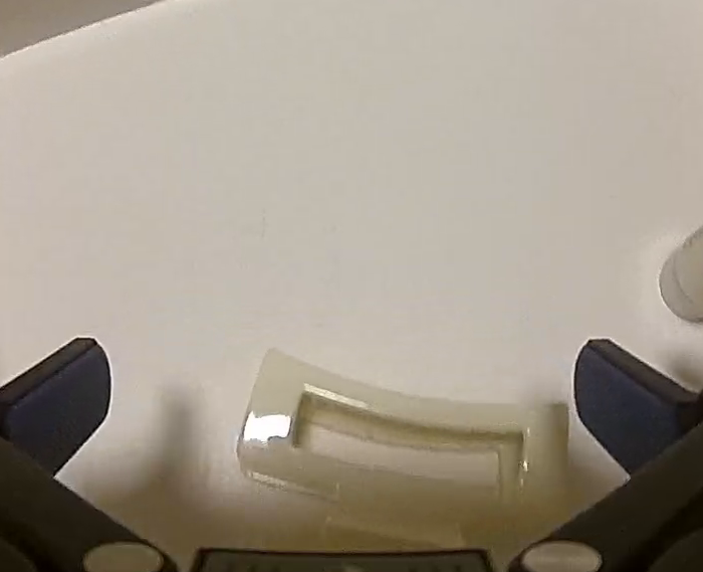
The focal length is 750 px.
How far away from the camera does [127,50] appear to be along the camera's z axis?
246mm

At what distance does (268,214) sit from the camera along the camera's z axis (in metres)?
0.233

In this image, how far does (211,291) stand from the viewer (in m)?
0.226

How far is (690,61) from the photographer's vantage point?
0.257m

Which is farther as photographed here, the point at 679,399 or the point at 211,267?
the point at 211,267

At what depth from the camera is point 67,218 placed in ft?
0.753

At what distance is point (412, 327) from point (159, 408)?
0.260 ft

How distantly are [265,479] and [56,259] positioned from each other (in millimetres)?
94

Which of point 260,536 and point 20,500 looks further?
point 260,536

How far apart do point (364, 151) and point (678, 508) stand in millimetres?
184

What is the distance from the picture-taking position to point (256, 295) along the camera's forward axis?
0.226 meters

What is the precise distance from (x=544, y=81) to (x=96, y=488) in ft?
0.653

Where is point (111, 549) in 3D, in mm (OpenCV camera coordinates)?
(-23, 26, 67)

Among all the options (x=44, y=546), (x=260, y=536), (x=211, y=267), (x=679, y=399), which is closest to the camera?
(x=44, y=546)

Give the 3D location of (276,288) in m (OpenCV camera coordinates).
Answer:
(-0.023, 0.001, 0.227)

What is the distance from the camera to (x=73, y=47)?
0.245 meters

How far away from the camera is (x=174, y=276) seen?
0.227 meters

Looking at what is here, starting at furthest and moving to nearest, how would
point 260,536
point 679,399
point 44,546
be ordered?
point 260,536
point 679,399
point 44,546

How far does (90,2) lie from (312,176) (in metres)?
0.100

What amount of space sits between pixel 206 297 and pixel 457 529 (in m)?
0.102

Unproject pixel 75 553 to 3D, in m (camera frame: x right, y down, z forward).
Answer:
(-0.026, 0.027, 0.066)

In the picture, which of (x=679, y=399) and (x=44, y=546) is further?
(x=679, y=399)

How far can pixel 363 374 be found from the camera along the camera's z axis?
0.722ft
